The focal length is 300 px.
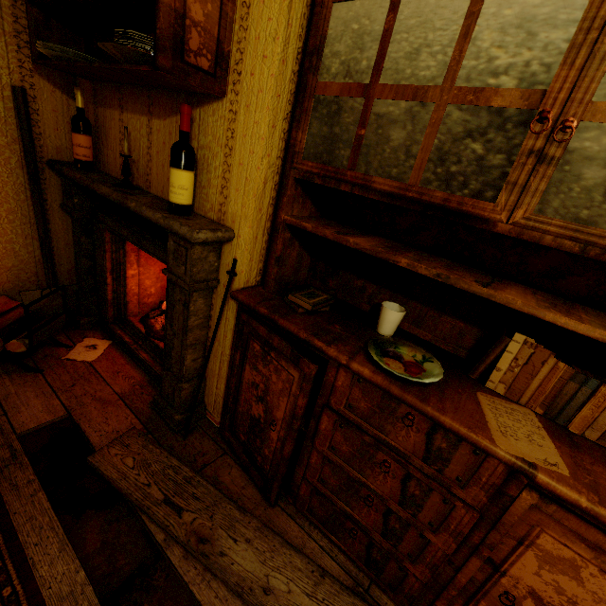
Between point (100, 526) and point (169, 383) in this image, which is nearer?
point (100, 526)

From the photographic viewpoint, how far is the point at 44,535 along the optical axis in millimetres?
1238

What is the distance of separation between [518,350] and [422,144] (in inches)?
31.8

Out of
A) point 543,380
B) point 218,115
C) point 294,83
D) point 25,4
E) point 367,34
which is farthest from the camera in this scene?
point 25,4

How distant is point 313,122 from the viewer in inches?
47.8

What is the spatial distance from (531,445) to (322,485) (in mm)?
893

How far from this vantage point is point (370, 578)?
135 centimetres

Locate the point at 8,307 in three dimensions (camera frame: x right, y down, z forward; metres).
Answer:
(-2.01, 0.03, 2.07)

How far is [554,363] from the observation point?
1.06m

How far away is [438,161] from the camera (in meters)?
0.95

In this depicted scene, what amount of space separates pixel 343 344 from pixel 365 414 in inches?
11.3

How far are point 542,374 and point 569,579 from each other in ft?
1.94

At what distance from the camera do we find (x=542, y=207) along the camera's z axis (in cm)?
86

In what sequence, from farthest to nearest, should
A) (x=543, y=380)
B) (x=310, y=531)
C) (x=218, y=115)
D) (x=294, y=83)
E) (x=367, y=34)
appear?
(x=310, y=531)
(x=218, y=115)
(x=294, y=83)
(x=543, y=380)
(x=367, y=34)

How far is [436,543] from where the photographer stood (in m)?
1.09

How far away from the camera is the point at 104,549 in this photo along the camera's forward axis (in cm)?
126

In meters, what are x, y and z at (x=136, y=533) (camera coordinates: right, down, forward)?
(-0.73, 1.01, 1.33)

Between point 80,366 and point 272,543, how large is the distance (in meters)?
1.71

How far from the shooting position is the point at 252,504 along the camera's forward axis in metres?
1.53

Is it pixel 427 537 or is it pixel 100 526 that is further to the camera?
pixel 100 526

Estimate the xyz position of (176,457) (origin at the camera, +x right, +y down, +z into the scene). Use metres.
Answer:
(-0.67, 0.83, 1.62)

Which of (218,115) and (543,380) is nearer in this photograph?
(543,380)

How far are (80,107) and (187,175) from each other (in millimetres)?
1173
